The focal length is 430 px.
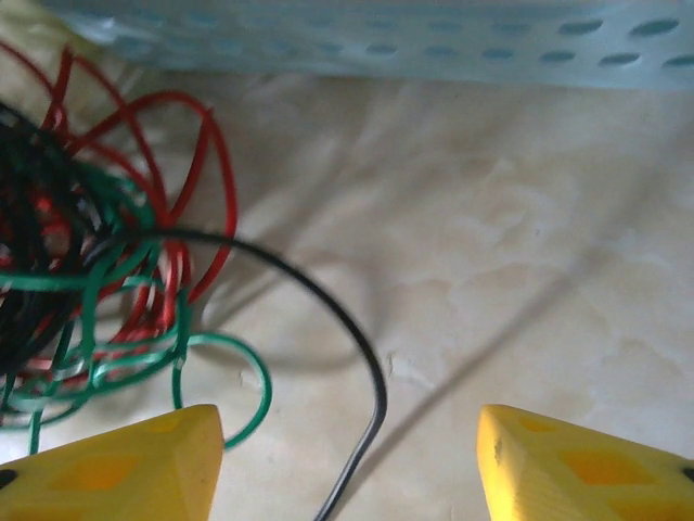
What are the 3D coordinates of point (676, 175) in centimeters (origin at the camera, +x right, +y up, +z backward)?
(9.5, 2.6, -12.2)

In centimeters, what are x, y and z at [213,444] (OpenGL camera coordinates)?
(-2.8, -3.7, -8.8)

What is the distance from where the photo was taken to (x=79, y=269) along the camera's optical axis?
11.3cm

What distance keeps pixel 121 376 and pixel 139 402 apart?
12 mm

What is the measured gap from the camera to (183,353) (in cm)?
14.2

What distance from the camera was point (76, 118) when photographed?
157 millimetres

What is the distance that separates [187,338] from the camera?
13.9 centimetres

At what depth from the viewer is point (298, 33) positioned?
10.6 cm

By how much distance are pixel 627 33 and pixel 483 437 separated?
3.55 inches

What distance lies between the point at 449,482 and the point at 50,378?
0.429 ft

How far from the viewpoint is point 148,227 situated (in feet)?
0.42

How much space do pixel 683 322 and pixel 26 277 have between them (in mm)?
179

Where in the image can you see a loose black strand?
[378, 382]

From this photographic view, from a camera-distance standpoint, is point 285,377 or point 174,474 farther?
point 285,377

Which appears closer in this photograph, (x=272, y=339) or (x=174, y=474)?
(x=174, y=474)

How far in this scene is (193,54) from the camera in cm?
13.1

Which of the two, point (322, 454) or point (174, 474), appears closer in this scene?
point (174, 474)

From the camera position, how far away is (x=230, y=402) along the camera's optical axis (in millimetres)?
146
